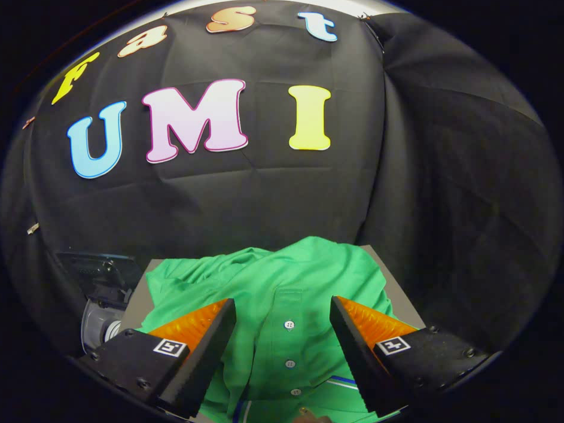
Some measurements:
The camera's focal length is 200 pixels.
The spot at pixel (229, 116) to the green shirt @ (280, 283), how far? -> 61 cm.
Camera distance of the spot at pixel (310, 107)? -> 60 cm.
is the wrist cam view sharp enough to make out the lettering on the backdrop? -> Yes, letters are clear
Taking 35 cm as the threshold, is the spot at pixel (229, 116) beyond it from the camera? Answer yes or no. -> Yes.
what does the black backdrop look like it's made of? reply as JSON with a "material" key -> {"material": "fabric"}
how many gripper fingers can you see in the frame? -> Two
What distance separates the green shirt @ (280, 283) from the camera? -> 18 cm.
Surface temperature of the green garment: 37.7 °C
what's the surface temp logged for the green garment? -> The green garment's surface temperature is logged as 37.7 °C.
